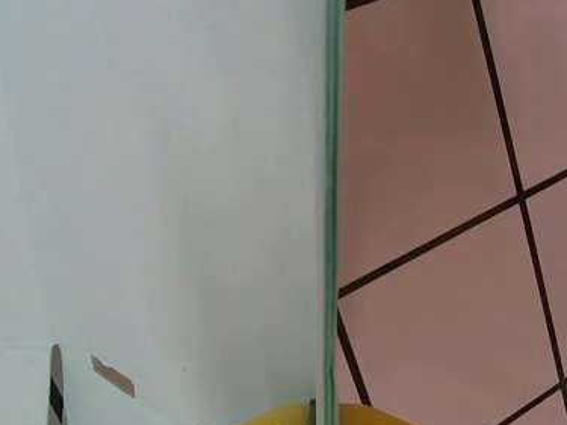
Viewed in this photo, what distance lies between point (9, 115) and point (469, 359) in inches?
8.03

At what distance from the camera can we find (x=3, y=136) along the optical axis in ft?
0.546

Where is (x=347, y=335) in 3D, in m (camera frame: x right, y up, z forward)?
(0.025, -0.048, 0.233)

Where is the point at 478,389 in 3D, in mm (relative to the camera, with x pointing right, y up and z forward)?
(88, -80, 264)

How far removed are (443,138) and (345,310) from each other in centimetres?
7.9

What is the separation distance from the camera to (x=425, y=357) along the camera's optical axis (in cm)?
25.0

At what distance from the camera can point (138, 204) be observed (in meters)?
0.151

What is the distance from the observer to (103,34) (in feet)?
0.483

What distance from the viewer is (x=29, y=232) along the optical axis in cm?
17.1

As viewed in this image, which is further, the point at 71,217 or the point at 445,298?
the point at 445,298

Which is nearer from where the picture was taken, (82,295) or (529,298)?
(82,295)

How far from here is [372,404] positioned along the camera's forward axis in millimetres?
243

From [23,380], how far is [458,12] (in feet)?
0.662

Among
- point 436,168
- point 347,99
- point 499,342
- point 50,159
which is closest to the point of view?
point 50,159

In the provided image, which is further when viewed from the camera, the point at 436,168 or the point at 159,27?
the point at 436,168

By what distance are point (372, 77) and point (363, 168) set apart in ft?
0.111

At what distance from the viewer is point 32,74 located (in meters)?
0.159

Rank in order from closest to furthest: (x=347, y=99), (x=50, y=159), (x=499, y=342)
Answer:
(x=50, y=159) < (x=347, y=99) < (x=499, y=342)

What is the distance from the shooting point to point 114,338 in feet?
0.545

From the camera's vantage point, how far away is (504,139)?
9.83 inches

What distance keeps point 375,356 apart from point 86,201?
5.29 inches

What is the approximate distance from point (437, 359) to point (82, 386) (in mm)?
146

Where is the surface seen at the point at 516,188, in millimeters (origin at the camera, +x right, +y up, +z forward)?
(102, 11, 256)
